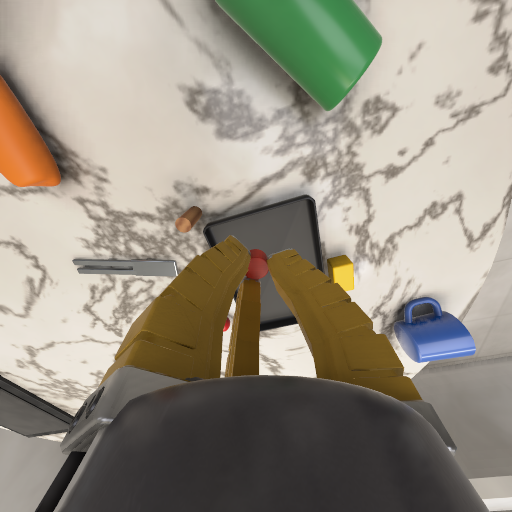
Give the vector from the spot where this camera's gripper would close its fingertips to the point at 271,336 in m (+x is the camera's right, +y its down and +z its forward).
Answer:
(0.033, 0.157, 0.244)

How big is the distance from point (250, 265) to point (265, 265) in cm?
1.1

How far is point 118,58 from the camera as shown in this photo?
0.176 meters

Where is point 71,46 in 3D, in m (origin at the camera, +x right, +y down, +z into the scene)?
(-0.173, -0.197, 0.172)

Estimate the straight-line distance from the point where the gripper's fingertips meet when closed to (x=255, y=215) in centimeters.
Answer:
13.2

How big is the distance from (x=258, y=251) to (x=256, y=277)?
0.020 metres

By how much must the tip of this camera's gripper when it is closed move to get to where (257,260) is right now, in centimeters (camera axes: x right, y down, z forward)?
(0.2, -0.6, -0.4)

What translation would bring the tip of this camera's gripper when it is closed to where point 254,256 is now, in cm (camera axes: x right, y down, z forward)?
(-0.1, -0.9, -0.4)

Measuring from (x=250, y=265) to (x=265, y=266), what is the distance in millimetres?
11

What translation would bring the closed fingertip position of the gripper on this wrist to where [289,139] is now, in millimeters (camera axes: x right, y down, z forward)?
(39, -143, 74)

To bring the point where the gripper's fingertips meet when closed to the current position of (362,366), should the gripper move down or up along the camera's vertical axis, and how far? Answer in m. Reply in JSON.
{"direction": "down", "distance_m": 0.024}

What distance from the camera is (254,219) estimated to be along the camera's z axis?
0.829 feet

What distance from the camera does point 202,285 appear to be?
0.068m

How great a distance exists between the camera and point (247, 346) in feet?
0.335

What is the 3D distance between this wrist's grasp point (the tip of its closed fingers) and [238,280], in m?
0.043

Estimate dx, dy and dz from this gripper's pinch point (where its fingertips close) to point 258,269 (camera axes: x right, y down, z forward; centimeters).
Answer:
(0.2, 0.1, 0.0)

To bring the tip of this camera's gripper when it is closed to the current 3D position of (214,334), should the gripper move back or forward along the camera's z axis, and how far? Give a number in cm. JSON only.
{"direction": "back", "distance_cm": 7.6}

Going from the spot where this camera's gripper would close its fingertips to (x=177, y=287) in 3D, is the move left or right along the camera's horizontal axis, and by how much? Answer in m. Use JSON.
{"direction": "left", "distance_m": 0.025}

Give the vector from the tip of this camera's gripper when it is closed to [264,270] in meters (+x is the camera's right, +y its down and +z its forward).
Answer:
(0.007, 0.001, 0.001)

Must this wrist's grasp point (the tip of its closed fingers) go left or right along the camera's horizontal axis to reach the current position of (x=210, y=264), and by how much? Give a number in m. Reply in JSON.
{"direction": "left", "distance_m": 0.020}
